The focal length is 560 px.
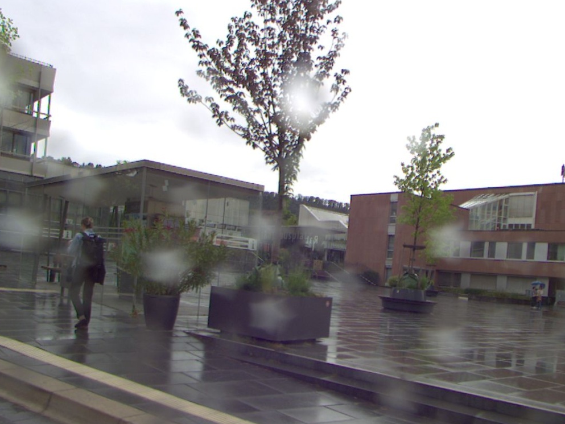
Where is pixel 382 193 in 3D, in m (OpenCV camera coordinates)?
(10.53, -1.79, 59.81)

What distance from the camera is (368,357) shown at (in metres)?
8.23

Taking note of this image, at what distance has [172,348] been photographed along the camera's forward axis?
8.05m

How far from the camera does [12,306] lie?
10.6 metres

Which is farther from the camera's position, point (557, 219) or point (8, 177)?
point (557, 219)

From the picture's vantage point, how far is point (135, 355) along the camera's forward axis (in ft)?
23.9

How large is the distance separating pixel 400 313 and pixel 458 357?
11.4m

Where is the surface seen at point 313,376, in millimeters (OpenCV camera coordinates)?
(403, 2090, 7255)

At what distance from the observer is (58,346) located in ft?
23.6

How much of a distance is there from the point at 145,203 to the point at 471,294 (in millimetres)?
47152

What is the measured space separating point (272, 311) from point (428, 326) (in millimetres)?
13450

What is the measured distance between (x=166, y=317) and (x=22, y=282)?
371 inches

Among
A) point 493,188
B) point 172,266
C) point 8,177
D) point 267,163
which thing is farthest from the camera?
point 493,188

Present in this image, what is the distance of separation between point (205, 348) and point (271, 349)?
3.32 feet

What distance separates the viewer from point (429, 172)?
22.1 metres

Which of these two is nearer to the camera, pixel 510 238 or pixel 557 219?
pixel 510 238

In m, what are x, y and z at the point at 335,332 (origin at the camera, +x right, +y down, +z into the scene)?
(1.10, 2.38, 11.42)

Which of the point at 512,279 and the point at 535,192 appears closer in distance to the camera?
the point at 512,279

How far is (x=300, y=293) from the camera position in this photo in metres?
8.96

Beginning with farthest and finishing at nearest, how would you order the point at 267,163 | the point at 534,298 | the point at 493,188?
1. the point at 493,188
2. the point at 534,298
3. the point at 267,163

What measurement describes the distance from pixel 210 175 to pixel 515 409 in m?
8.24

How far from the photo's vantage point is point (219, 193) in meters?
13.0

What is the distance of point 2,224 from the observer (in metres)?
41.1
